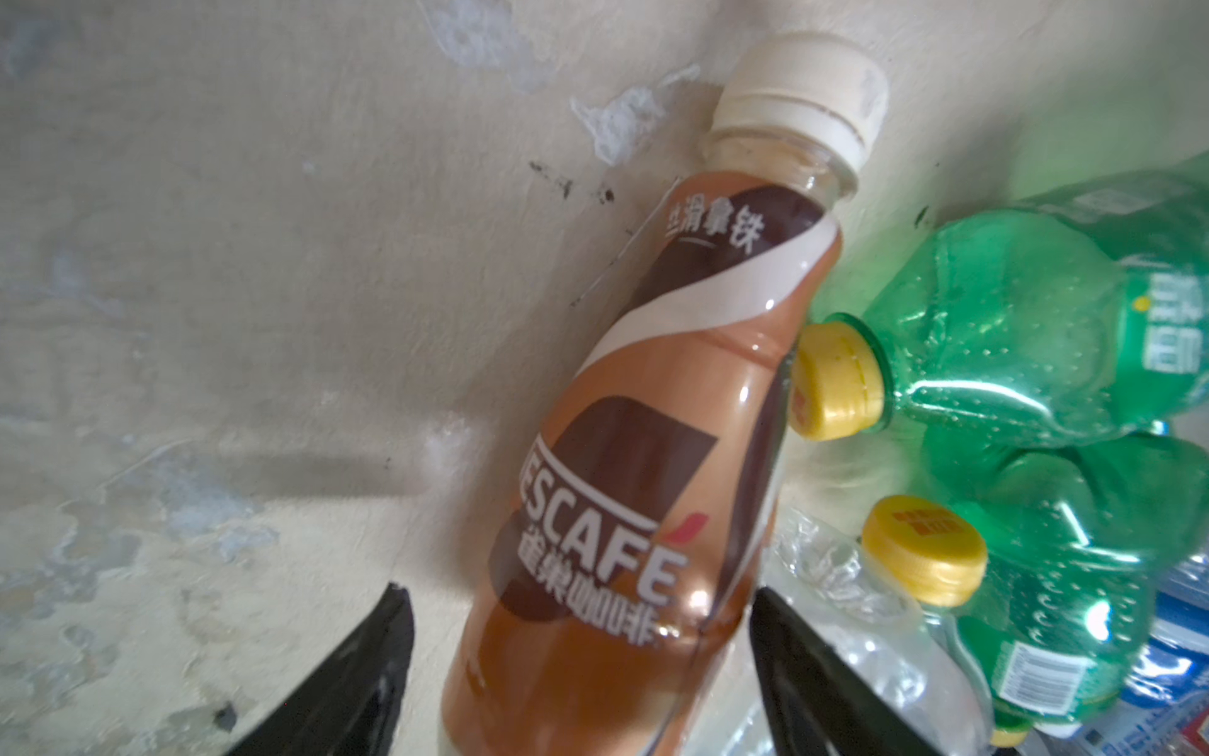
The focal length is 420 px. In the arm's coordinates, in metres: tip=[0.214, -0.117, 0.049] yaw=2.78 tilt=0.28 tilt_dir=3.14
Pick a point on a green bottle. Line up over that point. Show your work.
Green bottle: pixel (1047, 594)
Going straight down, the gripper lands at: (577, 610)
Gap right in the image ≈ 0.145 m
Gap up in the image ≈ -0.025 m, after correcting for the viewing angle (in raw pixels, the point is above the landing spot)
Image right, in the arm's axes = (cos(yaw), sin(yaw)) = (cos(2.78), sin(2.78)) = (-0.935, 0.354)
Image up, in the arm's axes = (-sin(yaw), cos(yaw)) = (-0.354, -0.935)
Move = gap right × image right + gap up × image up = 0.145 × (-0.935, 0.354) + (-0.025) × (-0.354, -0.935) = (-0.127, 0.075) m
New position = tip + move = (0.214, -0.117) + (-0.127, 0.075) = (0.087, -0.042) m
Distance to move = √((-0.127)² + 0.075²) = 0.147 m
Already lined up (within 0.02 m)? 0.147 ≥ 0.02, so no
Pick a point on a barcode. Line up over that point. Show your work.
Barcode: pixel (1043, 678)
Going straight down, the gripper lands at: (577, 610)
Gap right in the image ≈ 0.155 m
Gap up in the image ≈ -0.059 m
Image right, in the arm's axes = (cos(yaw), sin(yaw)) = (cos(2.78), sin(2.78)) = (-0.935, 0.354)
Image up, in the arm's axes = (-sin(yaw), cos(yaw)) = (-0.354, -0.935)
Move = gap right × image right + gap up × image up = 0.155 × (-0.935, 0.354) + (-0.059) × (-0.354, -0.935) = (-0.124, 0.110) m
New position = tip + move = (0.214, -0.117) + (-0.124, 0.110) = (0.090, -0.007) m
Distance to move = √((-0.124)² + 0.110²) = 0.166 m
Already lined up (within 0.02 m)? 0.166 ≥ 0.02, so no
